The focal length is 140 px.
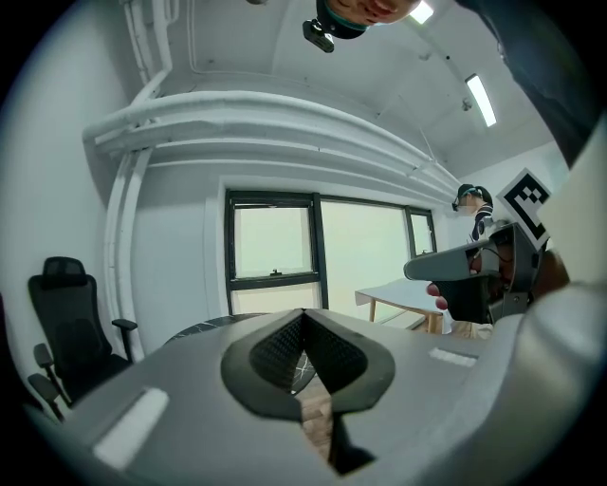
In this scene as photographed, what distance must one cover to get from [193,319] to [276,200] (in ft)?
4.075

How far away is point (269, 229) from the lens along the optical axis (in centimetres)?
140.6

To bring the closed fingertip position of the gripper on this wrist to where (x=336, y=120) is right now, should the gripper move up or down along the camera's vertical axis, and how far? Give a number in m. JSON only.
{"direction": "up", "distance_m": 0.854}

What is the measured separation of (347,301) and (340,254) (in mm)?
560

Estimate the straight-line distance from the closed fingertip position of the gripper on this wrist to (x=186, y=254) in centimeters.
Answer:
111.6

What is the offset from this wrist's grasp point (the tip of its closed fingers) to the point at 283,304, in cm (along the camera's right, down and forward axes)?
(-20.4, 60.2, 122.2)

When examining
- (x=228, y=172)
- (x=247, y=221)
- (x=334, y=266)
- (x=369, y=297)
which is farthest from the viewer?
(x=334, y=266)

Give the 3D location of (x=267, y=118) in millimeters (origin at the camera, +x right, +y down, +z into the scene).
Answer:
(-226, -777, 752)

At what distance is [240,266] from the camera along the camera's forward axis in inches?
50.34

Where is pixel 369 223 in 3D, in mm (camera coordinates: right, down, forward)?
(893, -195, 1814)

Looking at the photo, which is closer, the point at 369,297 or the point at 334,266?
the point at 369,297

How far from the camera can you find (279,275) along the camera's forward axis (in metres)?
1.346

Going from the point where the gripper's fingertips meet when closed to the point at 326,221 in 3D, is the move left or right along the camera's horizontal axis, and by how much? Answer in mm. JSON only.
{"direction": "right", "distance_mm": 263}

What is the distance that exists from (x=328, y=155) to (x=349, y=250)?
1.064 metres

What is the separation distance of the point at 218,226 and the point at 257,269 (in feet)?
1.808

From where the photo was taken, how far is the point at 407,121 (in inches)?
66.92

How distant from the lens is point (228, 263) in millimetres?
1167

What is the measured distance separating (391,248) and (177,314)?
2495mm

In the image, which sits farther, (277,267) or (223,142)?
(277,267)

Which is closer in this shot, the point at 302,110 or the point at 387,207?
the point at 302,110

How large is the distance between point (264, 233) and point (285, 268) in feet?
1.313

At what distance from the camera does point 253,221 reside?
1364 mm

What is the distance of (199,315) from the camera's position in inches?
31.84

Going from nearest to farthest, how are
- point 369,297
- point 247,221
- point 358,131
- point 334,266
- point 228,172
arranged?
point 358,131
point 228,172
point 369,297
point 247,221
point 334,266

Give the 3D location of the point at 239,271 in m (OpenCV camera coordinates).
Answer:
(-0.600, 0.312, 1.269)

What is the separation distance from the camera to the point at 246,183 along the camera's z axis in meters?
1.193

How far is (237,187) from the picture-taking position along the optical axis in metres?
1.244
